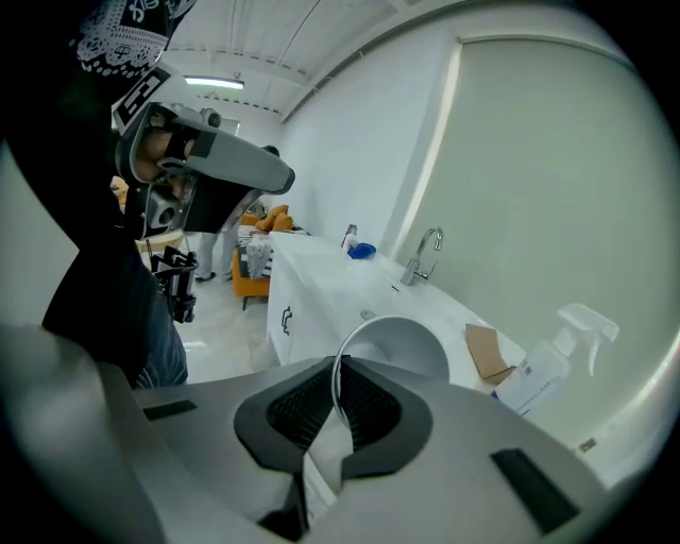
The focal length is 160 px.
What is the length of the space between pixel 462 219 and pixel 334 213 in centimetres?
88.4

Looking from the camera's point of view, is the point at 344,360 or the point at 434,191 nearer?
the point at 344,360

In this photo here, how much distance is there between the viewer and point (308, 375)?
3.05 inches

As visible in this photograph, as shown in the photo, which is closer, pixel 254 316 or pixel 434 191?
pixel 434 191

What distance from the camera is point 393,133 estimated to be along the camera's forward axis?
0.70 m

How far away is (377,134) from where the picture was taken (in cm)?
79.6

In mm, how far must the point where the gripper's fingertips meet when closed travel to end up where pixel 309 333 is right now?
391

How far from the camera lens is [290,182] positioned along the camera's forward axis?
110 millimetres

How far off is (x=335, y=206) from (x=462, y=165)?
888 millimetres

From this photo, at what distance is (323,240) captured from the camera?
0.92 metres

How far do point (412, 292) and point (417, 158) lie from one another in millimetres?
682

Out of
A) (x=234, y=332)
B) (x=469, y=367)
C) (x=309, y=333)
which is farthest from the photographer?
(x=234, y=332)

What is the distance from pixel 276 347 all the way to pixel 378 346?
894 millimetres

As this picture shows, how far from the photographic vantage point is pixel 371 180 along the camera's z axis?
2.840 ft

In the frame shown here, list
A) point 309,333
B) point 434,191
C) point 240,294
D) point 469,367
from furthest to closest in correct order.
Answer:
point 240,294, point 434,191, point 309,333, point 469,367

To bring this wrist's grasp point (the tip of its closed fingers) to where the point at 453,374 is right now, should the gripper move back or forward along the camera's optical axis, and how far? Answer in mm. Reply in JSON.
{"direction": "forward", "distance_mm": 166}

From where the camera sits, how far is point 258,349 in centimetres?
98.2

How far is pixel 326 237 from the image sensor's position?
128.4 cm

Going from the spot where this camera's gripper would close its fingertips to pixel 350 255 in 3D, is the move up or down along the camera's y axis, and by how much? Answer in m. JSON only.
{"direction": "up", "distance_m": 0.170}

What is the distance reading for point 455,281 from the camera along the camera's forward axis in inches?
26.40

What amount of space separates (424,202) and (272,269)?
0.92 metres

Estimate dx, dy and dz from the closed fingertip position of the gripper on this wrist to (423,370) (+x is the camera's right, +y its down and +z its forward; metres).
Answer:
(0.073, 0.021, 0.002)

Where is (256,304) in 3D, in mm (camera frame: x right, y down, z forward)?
(-775, 244, 1344)

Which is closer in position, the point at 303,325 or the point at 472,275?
the point at 303,325

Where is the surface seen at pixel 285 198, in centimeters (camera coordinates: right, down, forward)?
(-87.8, -125.0, 226.0)

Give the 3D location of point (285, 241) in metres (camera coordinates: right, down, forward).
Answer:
(-0.248, -0.160, 0.671)

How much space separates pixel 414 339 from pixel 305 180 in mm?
2017
